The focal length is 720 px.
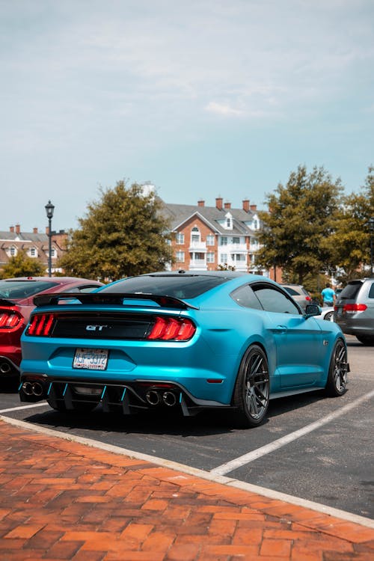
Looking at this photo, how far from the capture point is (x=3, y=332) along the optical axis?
332 inches

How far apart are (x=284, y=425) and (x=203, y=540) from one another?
128 inches

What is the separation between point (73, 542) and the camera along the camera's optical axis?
3.40m

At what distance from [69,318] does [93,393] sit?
2.38 feet

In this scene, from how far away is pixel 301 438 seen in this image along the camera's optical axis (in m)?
6.00

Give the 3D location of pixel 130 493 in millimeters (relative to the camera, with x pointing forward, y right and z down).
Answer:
(4184, -328, 1236)

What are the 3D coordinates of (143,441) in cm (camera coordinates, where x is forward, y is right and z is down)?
(571, -35, 128)

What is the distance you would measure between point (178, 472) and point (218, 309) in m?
1.83

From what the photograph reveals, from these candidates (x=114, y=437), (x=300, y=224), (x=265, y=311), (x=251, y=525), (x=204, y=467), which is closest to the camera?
(x=251, y=525)

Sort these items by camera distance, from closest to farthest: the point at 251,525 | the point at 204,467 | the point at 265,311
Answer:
the point at 251,525 < the point at 204,467 < the point at 265,311

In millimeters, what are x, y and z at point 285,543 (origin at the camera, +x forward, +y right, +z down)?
(3395, 464, 1239)

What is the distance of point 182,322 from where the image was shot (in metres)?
5.82

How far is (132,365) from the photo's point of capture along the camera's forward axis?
581cm

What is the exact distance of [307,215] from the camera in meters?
61.8

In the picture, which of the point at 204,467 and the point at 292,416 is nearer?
the point at 204,467

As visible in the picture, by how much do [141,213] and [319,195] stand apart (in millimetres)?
15727

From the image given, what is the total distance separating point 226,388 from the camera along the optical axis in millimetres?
5945

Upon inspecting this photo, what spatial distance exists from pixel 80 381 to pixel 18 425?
2.59ft

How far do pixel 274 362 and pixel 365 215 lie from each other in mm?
42928

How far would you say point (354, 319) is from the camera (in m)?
17.2

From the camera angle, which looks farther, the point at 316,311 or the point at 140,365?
the point at 316,311

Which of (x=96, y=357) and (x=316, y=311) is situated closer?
(x=96, y=357)

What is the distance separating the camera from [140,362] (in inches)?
227
